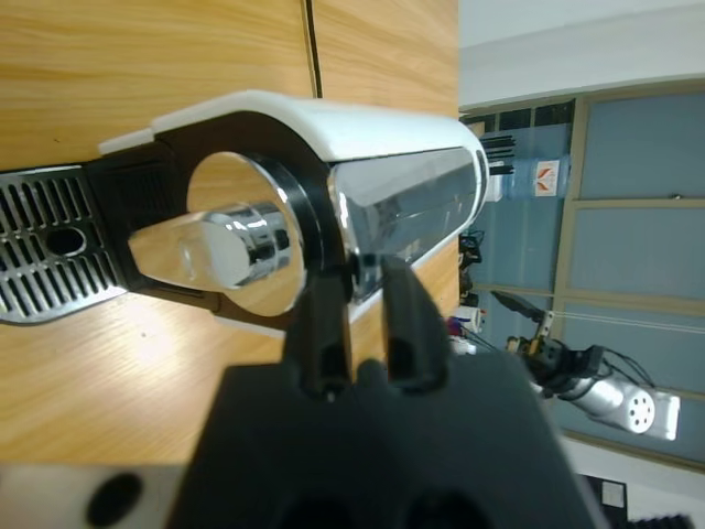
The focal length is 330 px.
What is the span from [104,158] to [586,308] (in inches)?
107.71

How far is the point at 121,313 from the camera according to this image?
245 millimetres

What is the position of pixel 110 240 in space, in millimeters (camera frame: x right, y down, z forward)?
(-161, -29, 211)

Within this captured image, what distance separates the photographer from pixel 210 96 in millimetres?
285

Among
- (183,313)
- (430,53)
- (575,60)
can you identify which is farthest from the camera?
(575,60)

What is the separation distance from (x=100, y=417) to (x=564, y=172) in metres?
2.369

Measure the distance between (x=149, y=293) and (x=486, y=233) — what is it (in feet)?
8.042

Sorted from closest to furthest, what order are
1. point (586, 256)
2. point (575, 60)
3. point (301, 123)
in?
point (301, 123), point (575, 60), point (586, 256)

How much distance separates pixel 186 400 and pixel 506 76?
186.5 cm

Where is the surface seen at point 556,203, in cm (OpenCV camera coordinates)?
(129.0, -54.0, 214.0)

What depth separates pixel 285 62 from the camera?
13.89 inches

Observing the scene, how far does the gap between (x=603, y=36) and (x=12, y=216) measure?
1.980 metres

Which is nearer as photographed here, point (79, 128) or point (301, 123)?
point (301, 123)

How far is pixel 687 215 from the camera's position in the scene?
188.4 cm

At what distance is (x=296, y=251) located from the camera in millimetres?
118

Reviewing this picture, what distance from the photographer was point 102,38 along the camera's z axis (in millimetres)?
213

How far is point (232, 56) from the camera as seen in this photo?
299 millimetres

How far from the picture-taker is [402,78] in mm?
589

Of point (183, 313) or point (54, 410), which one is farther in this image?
point (183, 313)

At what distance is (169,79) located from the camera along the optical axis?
254 mm

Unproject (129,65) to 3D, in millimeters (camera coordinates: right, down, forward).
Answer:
(-165, -157, 229)

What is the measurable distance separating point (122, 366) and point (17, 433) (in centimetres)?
7.0
